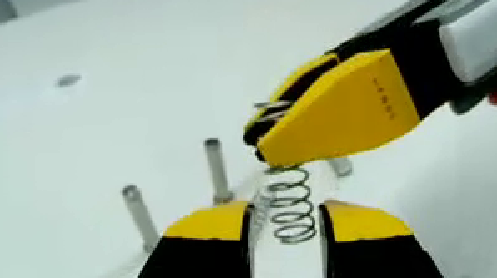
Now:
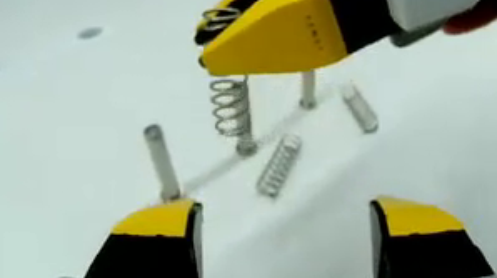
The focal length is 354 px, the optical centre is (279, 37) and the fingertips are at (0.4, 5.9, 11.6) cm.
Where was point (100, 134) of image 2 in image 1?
[83, 187]
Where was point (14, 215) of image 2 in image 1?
[4, 267]
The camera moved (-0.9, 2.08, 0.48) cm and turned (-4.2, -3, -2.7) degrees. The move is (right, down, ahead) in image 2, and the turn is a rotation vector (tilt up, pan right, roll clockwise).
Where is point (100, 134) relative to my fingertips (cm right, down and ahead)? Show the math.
In image 1: (83, 187)
Lens distortion: too large to triangulate
Depth by eye ≈ 26.8 cm
Right of the camera ≈ -15.3 cm
Down from the camera ≈ 8.3 cm
From the fingertips = (right, down, depth) − fingertips = (-15.3, 8.3, 26.8) − (0.4, 5.9, 11.6) = (-15.7, 2.4, 15.2) cm
Would closing now pinch that exact spot? no
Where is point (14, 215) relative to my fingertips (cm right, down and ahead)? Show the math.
In image 1: (4, 267)
Lens distortion: too large to triangulate
Depth by eye ≈ 17.4 cm
Right of the camera ≈ -18.8 cm
Down from the camera ≈ 12.7 cm
From the fingertips = (right, down, depth) − fingertips = (-18.8, 12.7, 17.4) − (0.4, 5.9, 11.6) = (-19.2, 6.8, 5.8) cm
Would closing now pinch that exact spot? no
